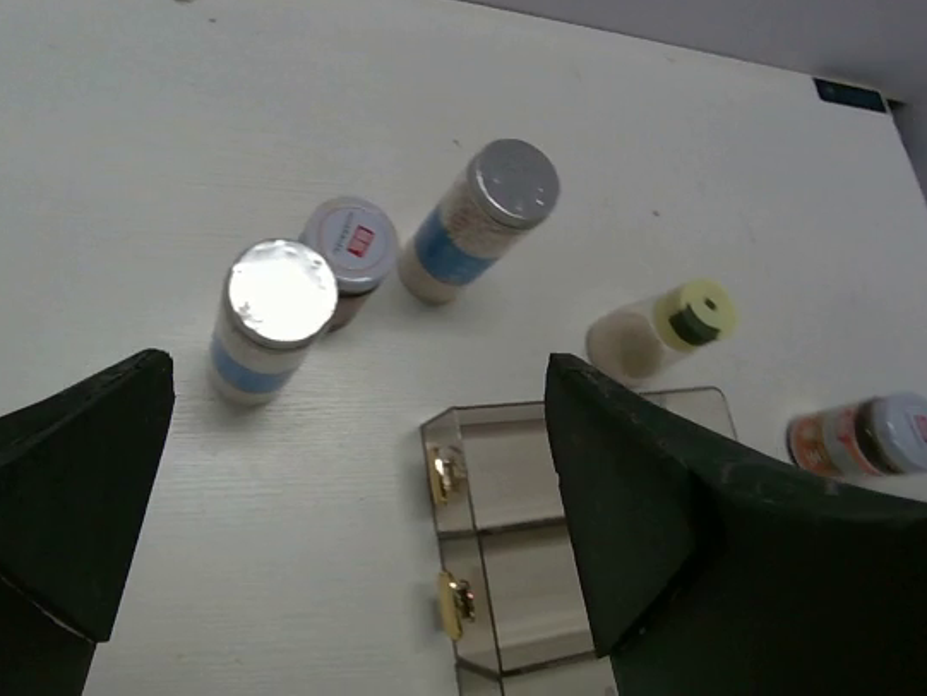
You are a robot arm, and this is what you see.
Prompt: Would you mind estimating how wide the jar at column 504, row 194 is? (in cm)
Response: Around 5.4 centimeters across.

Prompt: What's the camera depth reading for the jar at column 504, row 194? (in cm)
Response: The camera is 40.6 centimeters from the jar at column 504, row 194.

